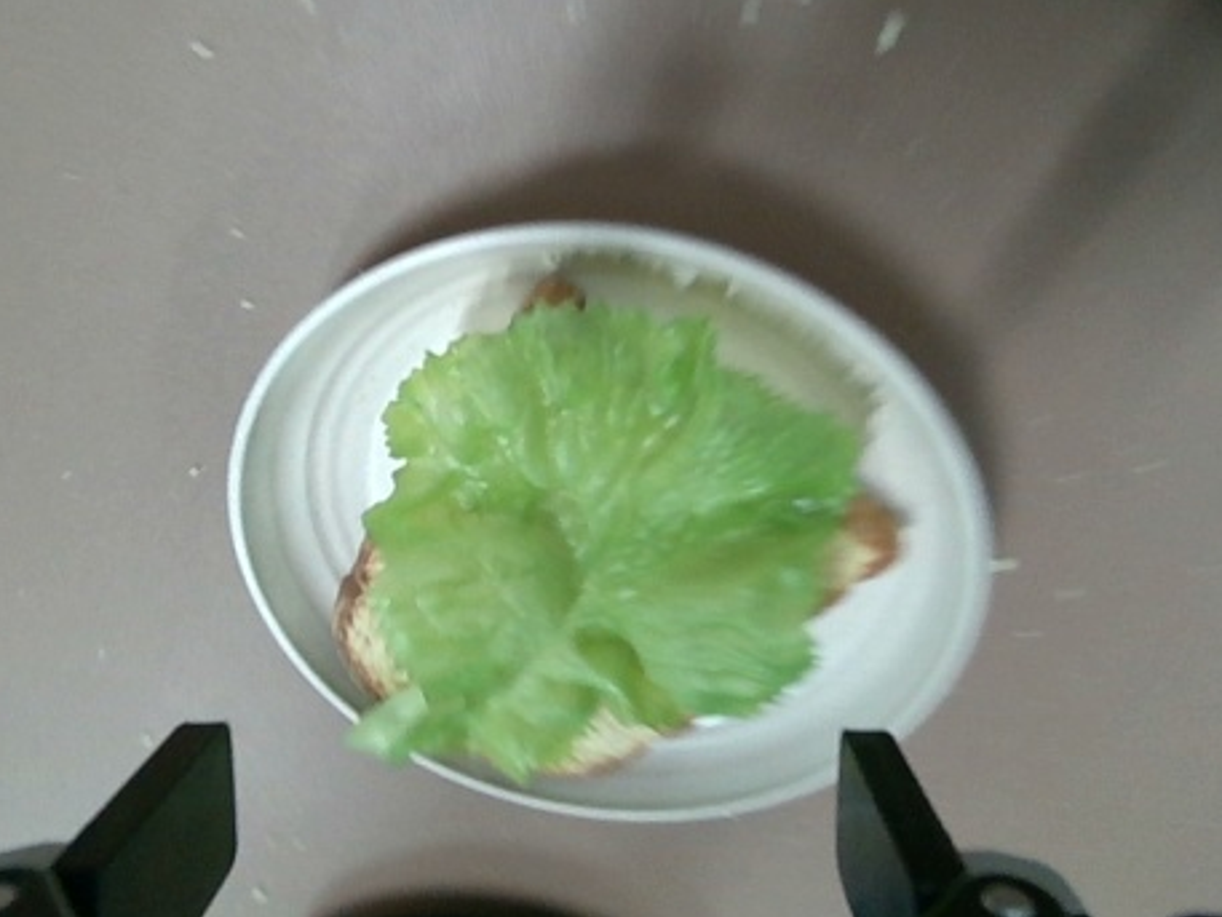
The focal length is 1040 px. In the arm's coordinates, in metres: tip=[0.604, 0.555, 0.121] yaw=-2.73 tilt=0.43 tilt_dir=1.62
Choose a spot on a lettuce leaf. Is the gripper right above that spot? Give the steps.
Lettuce leaf: at (605, 525)
Going straight down, the gripper lands at: (618, 472)
Error right in the image: about -0.003 m
Error up in the image: about -0.013 m
Image right, in the arm's axes = (cos(yaw), sin(yaw)) = (cos(-2.73), sin(-2.73)) = (-0.916, -0.400)
Image up, in the arm's axes = (-sin(yaw), cos(yaw)) = (0.400, -0.916)
Move = error right * image right + error up * image up = -0.003 * (-0.916, -0.400) + (-0.013) * (0.400, -0.916) = (-0.002, 0.013) m
Goal = tip + move = (0.604, 0.555) + (-0.002, 0.013) = (0.602, 0.568) m
Length of the move = sqrt((-0.002)^2 + 0.013^2) = 0.013 m
Lined up (within 0.02 m)? 0.013 < 0.02, so yes
